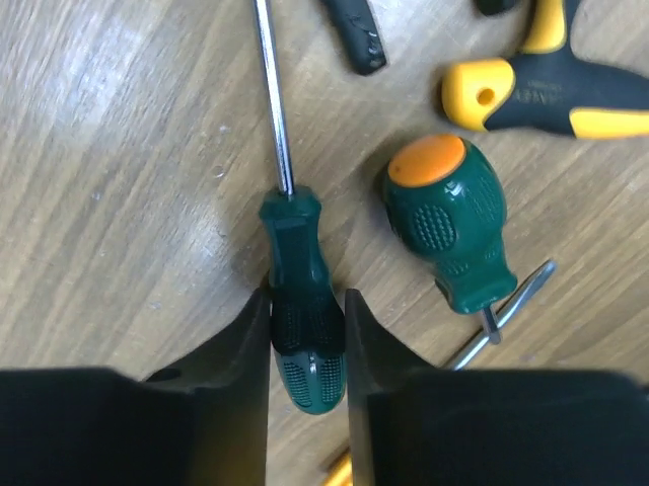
Operator: From the camera's viewpoint, would 'go right of the green-handled screwdriver at (307, 319)' be a good hint for finding the green screwdriver at (442, 189)?
Robot: yes
Operator: Pushing a blind up over this picture from the bottom, which disappears first: the green screwdriver at (442, 189) or the green-handled screwdriver at (307, 319)?
Robot: the green-handled screwdriver
Operator: Does nudging the green-handled screwdriver at (307, 319) on its left side, as the camera sees it, move it farther or closer, relative to the green screwdriver at (442, 189)?
Robot: closer
